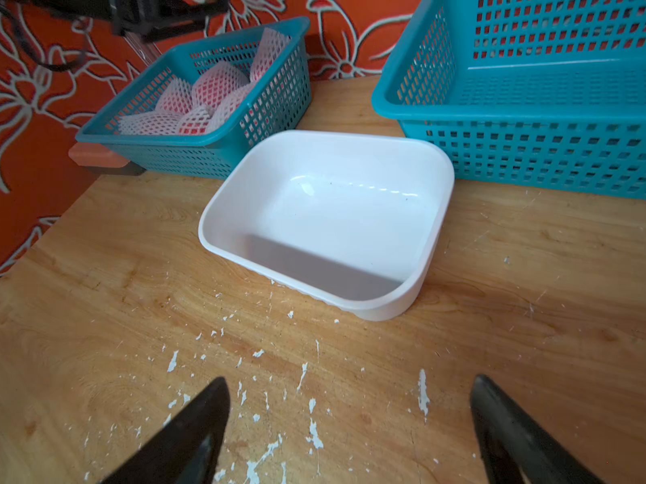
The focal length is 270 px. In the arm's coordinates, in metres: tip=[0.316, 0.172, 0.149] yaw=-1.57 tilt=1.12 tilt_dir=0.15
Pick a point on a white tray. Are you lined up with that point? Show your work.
White tray: pixel (326, 212)
Spot straight below the gripper: (405, 422)
Offset right in the image ≈ -0.075 m
Offset up in the image ≈ 0.205 m
Image right, in the arm's axes = (cos(yaw), sin(yaw)) = (cos(-1.57), sin(-1.57)) = (0.001, -1.000)
Image up, in the arm's axes = (-sin(yaw), cos(yaw)) = (1.000, 0.001)
Move = offset right × image right + offset up × image up = -0.075 × (0.001, -1.000) + 0.205 × (1.000, 0.001) = (0.205, 0.075) m
New position = tip + move = (0.316, 0.172) + (0.205, 0.075) = (0.521, 0.247) m
Distance to move = √(0.205² + 0.075²) = 0.218 m
Lined up (within 0.02 m)? 0.218 ≥ 0.02, so no
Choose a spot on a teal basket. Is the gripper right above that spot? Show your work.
Teal basket: pixel (592, 96)
Spot straight below the gripper: (405, 422)
Offset right in the image ≈ 0.244 m
Offset up in the image ≈ 0.290 m
Image right, in the arm's axes = (cos(yaw), sin(yaw)) = (cos(-1.57), sin(-1.57)) = (0.001, -1.000)
Image up, in the arm's axes = (-sin(yaw), cos(yaw)) = (1.000, 0.001)
Move = offset right × image right + offset up × image up = 0.244 × (0.001, -1.000) + 0.290 × (1.000, 0.001) = (0.290, -0.244) m
New position = tip + move = (0.316, 0.172) + (0.290, -0.244) = (0.606, -0.072) m
Distance to move = √(0.290² + (-0.244)²) = 0.379 m
Lined up (within 0.02 m)? 0.379 ≥ 0.02, so no
